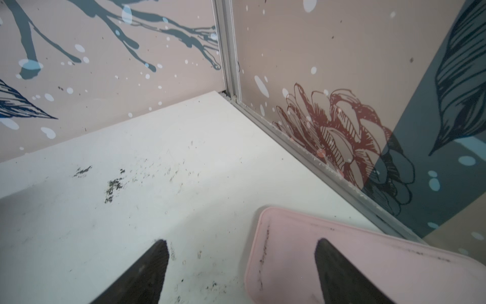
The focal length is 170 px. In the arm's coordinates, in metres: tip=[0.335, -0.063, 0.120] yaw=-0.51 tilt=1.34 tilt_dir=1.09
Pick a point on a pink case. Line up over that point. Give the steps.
Pink case: pixel (394, 279)
Where the gripper would land: (250, 289)
Gap right in the image ≈ 0.122 m
Gap up in the image ≈ 0.003 m
Image right, in the arm's axes = (cos(yaw), sin(yaw)) = (cos(-0.51), sin(-0.51)) = (0.873, -0.488)
Image up, in the arm's axes = (-sin(yaw), cos(yaw)) = (0.488, 0.873)
Move = gap right * image right + gap up * image up = 0.122 * (0.873, -0.488) + 0.003 * (0.488, 0.873) = (0.108, -0.057) m
Target = tip + move = (0.335, -0.063) + (0.108, -0.057) = (0.443, -0.120) m
Length of the move = sqrt(0.108^2 + (-0.057)^2) = 0.122 m
Lined up before moving (within 0.02 m)? 0.122 >= 0.02, so no
